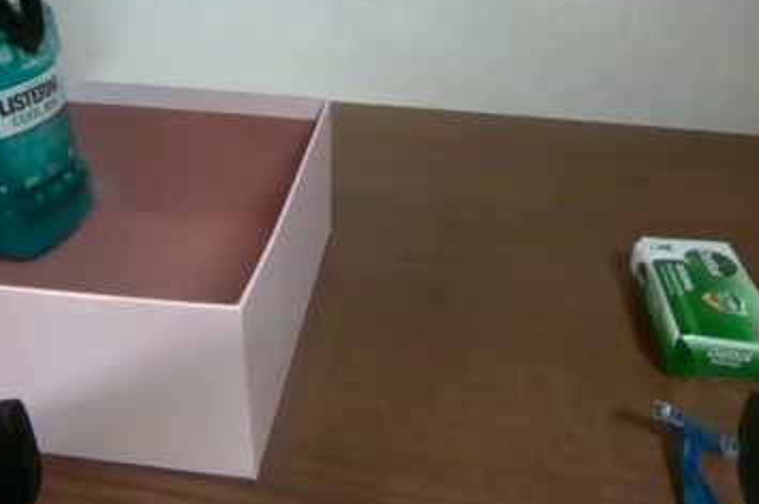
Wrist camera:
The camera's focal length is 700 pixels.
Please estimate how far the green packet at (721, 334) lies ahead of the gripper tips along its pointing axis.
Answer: 20.3 cm ahead.
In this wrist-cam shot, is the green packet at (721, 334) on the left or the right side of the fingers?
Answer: The answer is right.
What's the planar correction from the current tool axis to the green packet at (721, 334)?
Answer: The gripper should go 16.9 cm to the right and 13.4 cm down.
